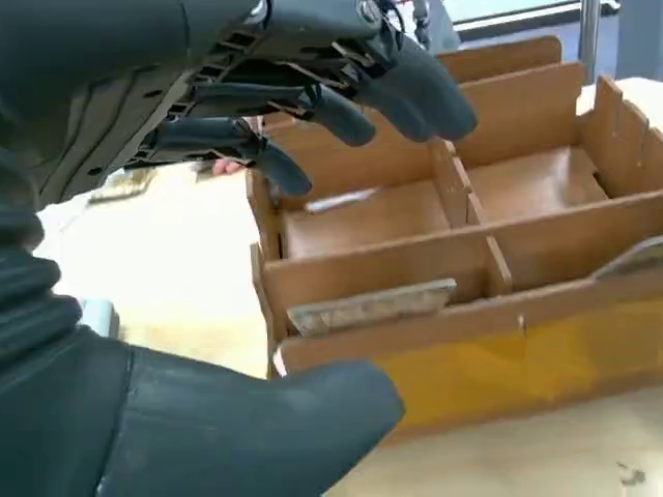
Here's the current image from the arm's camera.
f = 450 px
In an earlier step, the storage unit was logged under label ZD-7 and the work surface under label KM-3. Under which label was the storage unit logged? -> ZD-7
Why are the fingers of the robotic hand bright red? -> The fingers of the robotic hand are not bright red; they are dark grey or black.
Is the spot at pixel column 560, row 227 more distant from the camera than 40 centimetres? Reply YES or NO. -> NO
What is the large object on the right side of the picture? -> A brown box divided into compartments
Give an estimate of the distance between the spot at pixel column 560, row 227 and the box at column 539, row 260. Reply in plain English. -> Around 1.8 centimetres.
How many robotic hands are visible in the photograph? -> One
